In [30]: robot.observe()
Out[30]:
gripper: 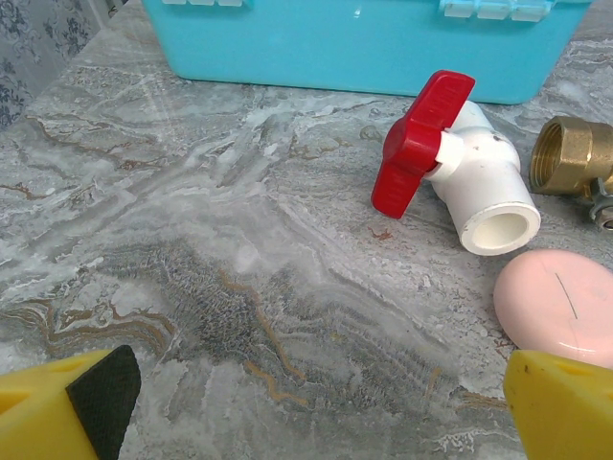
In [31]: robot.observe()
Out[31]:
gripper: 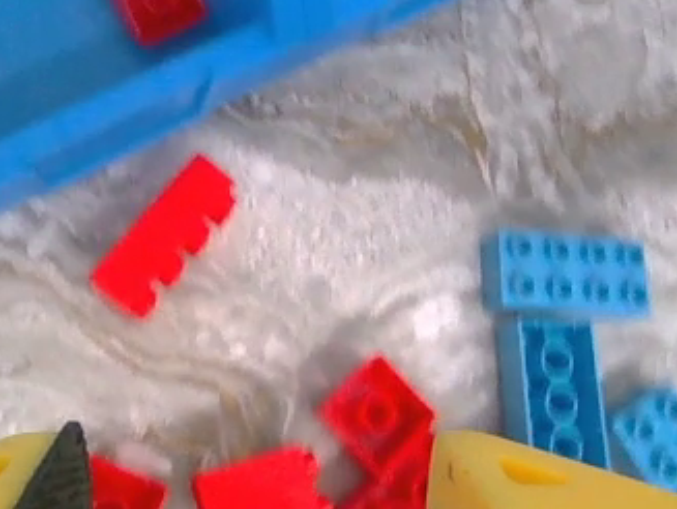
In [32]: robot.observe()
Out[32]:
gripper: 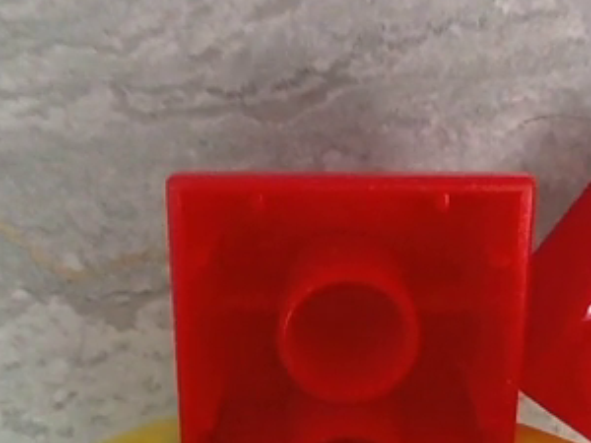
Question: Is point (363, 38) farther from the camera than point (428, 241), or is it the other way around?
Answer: point (363, 38)

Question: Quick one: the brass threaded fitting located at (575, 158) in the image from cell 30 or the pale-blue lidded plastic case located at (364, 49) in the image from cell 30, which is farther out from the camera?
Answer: pale-blue lidded plastic case

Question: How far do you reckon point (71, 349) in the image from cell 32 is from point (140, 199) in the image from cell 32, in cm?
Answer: 2.2

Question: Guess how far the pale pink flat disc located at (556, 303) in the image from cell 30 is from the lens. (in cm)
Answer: 13.8

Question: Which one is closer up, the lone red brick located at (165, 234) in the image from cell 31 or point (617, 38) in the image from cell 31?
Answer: lone red brick located at (165, 234) in the image from cell 31

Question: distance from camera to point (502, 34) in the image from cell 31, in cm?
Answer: 38.7

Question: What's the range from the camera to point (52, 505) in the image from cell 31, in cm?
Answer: 8.2

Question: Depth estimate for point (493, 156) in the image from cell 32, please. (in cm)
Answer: 9.5

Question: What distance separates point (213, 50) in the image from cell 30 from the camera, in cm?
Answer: 23.9

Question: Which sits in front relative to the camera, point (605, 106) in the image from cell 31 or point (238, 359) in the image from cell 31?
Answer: point (238, 359) in the image from cell 31

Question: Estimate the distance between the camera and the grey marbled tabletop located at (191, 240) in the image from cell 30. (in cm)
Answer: 18.6

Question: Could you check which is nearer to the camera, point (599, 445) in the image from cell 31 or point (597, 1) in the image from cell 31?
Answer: point (599, 445) in the image from cell 31

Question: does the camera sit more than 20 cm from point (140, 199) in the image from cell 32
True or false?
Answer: false

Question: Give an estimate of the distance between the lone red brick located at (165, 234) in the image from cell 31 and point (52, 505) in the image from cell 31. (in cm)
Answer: 21.8

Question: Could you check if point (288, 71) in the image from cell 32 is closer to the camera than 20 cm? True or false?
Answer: true

